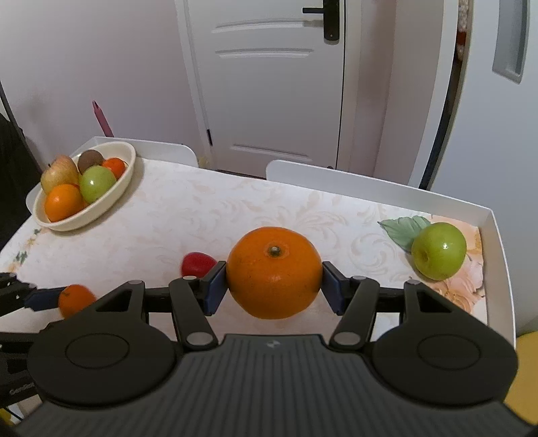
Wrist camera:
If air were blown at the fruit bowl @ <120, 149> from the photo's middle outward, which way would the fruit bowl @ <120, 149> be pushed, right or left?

Left

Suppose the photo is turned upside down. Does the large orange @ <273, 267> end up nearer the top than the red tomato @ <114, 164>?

Yes

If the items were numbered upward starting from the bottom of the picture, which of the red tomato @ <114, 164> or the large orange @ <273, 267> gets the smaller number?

The large orange

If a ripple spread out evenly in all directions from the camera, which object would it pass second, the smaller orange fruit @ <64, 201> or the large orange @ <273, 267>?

The smaller orange fruit

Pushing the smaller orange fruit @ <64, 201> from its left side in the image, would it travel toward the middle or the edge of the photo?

The middle

